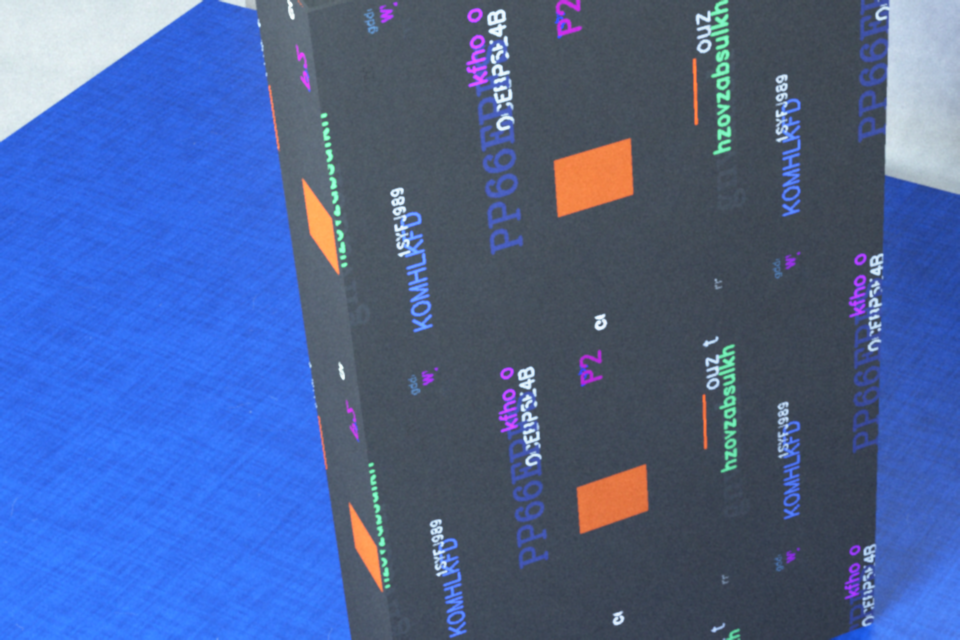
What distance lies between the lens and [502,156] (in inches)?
27.21

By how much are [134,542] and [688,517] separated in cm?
25.0

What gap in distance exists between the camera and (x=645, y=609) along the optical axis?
0.816 m

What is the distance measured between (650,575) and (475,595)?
66 mm

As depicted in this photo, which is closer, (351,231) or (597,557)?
(351,231)

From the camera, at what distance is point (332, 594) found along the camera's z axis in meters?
0.905

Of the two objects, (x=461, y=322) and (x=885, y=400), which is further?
(x=885, y=400)

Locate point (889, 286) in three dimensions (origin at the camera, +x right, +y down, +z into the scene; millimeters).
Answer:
(179, -15, 1039)

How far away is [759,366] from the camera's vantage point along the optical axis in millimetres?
777

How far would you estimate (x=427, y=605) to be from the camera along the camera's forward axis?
77.4 centimetres

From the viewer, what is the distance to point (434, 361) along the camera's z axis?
72.1 cm

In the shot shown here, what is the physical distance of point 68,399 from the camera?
3.342ft

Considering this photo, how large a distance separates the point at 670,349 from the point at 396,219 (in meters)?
0.116

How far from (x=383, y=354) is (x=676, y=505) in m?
0.137

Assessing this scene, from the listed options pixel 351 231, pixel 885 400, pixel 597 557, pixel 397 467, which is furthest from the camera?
pixel 885 400

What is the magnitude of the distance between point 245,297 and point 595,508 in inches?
13.04

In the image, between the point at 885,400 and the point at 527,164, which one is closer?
the point at 527,164

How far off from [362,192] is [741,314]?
0.487ft

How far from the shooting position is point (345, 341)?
2.338ft

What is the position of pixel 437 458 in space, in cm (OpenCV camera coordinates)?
(-1.3, 4.3, 74.2)

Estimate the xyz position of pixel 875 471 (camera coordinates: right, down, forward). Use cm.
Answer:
(13.8, 5.3, 82.6)

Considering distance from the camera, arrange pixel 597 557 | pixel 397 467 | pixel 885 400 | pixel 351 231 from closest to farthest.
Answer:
pixel 351 231 < pixel 397 467 < pixel 597 557 < pixel 885 400

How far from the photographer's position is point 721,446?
2.590 ft
